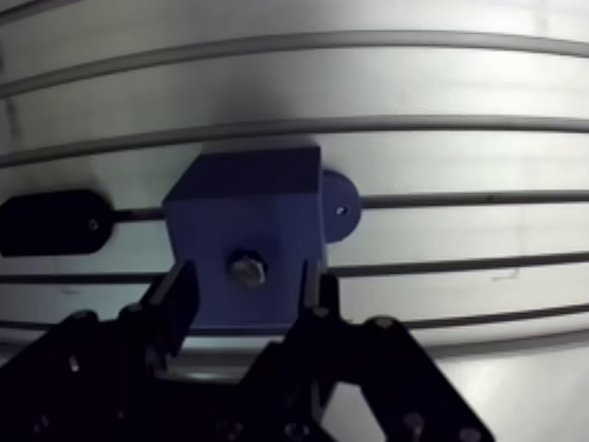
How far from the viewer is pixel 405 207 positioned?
276mm

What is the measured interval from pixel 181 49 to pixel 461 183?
0.188m

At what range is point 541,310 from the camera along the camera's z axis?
1.011 ft

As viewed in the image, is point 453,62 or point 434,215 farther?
point 434,215

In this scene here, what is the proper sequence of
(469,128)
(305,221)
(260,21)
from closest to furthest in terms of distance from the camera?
(305,221) < (260,21) < (469,128)

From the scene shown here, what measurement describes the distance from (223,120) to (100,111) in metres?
0.082

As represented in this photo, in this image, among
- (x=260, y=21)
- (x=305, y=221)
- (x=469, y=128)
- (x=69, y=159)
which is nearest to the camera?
(x=305, y=221)

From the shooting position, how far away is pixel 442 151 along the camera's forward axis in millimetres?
258

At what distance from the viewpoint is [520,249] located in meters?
0.284

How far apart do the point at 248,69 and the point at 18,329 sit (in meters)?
0.313

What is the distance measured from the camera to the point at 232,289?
22.4 centimetres

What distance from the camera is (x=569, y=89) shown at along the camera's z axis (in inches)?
9.15

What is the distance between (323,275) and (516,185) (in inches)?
6.64

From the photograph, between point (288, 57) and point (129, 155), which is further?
point (129, 155)

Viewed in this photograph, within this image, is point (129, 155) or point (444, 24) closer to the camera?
point (444, 24)

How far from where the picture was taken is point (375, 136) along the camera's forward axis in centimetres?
25.7

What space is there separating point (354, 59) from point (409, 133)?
54 millimetres

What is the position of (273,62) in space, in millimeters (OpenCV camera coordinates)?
(-13, -89, 242)

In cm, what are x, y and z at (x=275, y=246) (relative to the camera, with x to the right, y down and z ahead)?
(-0.9, 1.2, 21.3)

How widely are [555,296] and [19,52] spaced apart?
0.421 m

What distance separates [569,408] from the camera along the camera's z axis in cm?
34.3

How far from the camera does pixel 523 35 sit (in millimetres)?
222

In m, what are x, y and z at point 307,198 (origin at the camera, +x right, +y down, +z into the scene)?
(0.006, -0.010, 0.202)
